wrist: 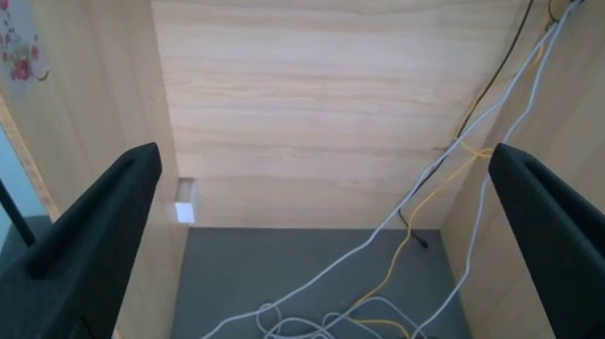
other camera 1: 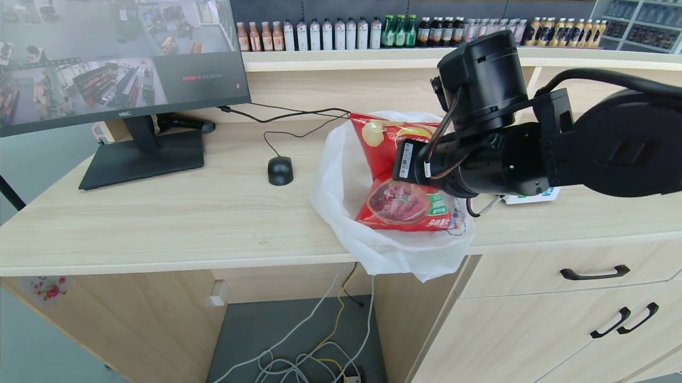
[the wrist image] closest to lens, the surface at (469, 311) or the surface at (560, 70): The surface at (560, 70)
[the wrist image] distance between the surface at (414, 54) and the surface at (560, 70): 25.5 centimetres
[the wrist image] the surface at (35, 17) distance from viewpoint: 38.5 centimetres
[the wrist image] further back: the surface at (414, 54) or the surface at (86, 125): The surface at (414, 54)
